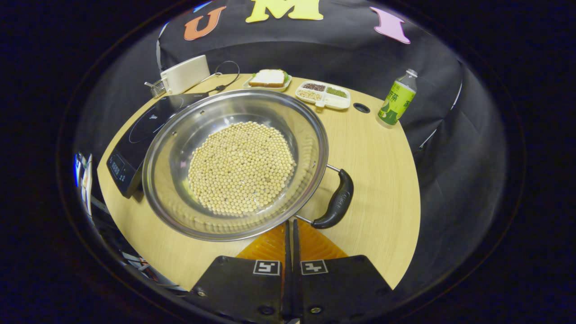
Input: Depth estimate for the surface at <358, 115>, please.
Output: 35.6cm
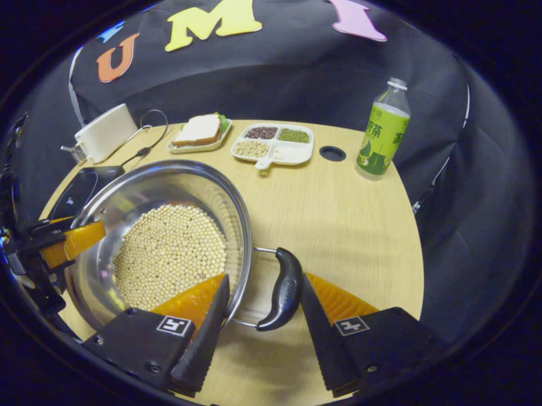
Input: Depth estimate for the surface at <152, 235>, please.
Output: 22.9cm
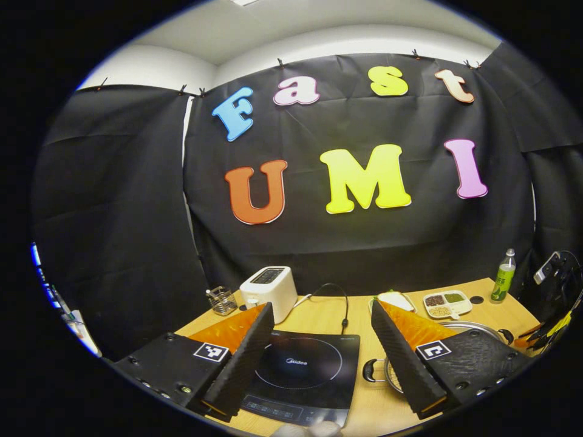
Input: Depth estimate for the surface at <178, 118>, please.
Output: 84.6cm
